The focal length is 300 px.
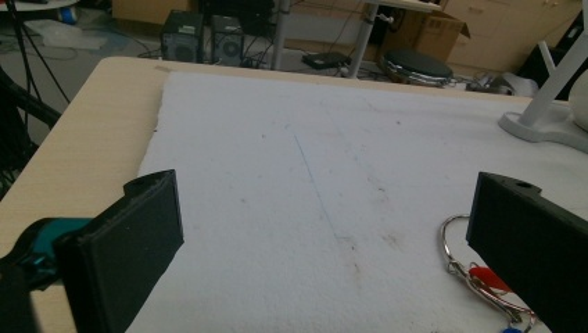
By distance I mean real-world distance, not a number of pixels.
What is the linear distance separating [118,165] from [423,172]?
0.910 ft

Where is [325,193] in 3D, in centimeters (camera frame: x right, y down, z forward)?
(2.6, 2.3, 24.5)

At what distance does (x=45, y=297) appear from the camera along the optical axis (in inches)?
6.25

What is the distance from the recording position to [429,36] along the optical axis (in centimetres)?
207.9

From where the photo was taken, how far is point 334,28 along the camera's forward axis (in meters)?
1.89

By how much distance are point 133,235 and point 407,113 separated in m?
0.40

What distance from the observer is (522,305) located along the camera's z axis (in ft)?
0.62

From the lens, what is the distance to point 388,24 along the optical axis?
2475 mm

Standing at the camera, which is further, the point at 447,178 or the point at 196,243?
the point at 447,178

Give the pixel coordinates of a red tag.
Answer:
(486, 278)

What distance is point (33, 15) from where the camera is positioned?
6.594 ft

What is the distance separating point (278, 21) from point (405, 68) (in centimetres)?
80.7

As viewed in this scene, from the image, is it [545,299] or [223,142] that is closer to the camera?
[545,299]

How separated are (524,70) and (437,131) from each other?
3124mm

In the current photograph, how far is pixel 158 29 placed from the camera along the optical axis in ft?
7.43

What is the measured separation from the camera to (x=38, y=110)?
92.9 centimetres

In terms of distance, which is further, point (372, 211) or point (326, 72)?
point (326, 72)

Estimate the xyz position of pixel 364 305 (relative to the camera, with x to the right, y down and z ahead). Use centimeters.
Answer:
(4.2, 8.2, 17.4)
